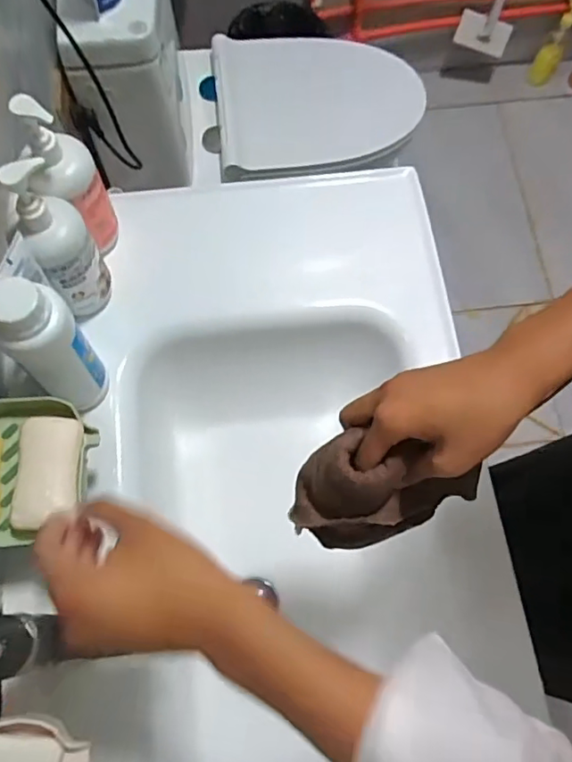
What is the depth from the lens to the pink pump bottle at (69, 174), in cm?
56.2
